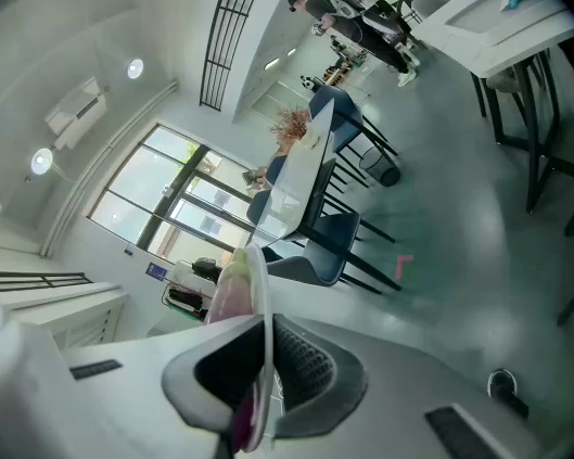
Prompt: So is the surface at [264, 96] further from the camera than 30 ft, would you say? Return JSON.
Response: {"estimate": false}

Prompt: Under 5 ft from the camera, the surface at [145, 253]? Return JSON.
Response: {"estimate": false}

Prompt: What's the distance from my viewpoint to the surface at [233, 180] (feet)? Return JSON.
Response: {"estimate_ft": 15.3}

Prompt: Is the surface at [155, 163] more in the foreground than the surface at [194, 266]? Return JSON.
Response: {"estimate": false}

